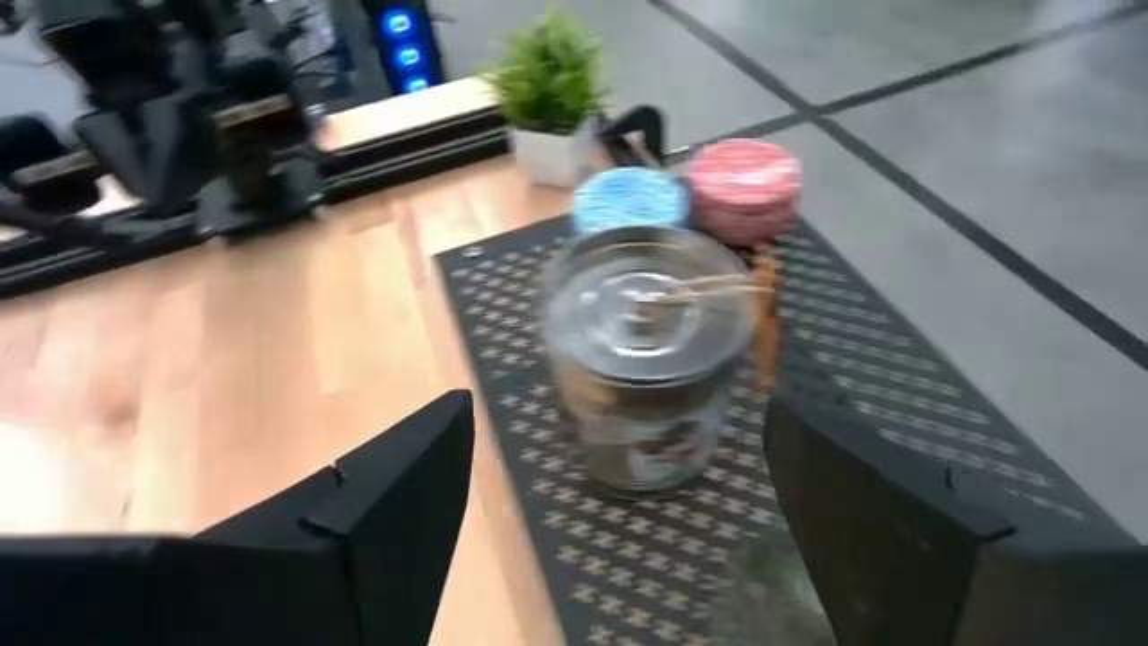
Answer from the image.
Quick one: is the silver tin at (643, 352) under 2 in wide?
No
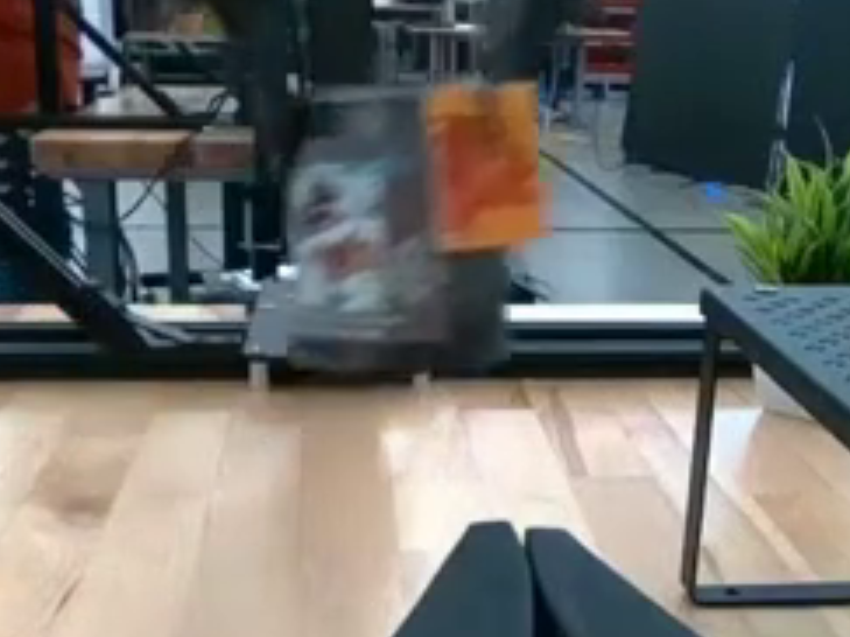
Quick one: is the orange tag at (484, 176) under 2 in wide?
Yes
